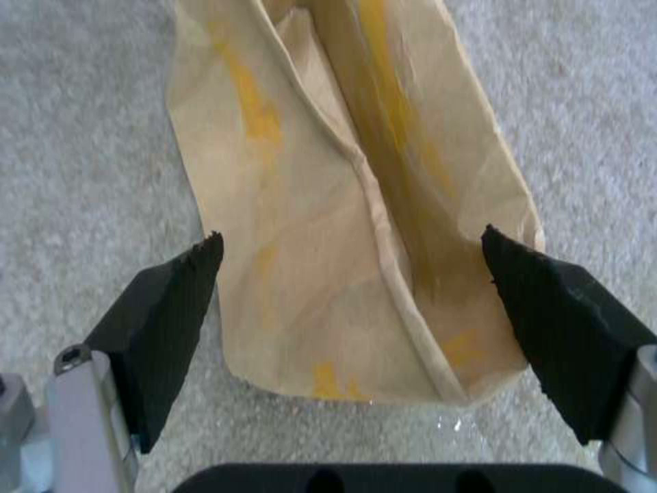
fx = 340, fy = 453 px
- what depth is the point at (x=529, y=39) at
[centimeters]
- Maybe 25.0 cm.
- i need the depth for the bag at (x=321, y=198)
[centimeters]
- The depth is 13.6 cm.
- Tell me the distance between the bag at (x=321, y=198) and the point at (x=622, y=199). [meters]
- Close to 0.232 m.
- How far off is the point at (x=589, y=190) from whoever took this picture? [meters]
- Roughly 0.230 m.
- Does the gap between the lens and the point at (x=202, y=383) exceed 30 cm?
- no
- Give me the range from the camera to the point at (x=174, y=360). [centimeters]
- It's about 9.1 cm away.
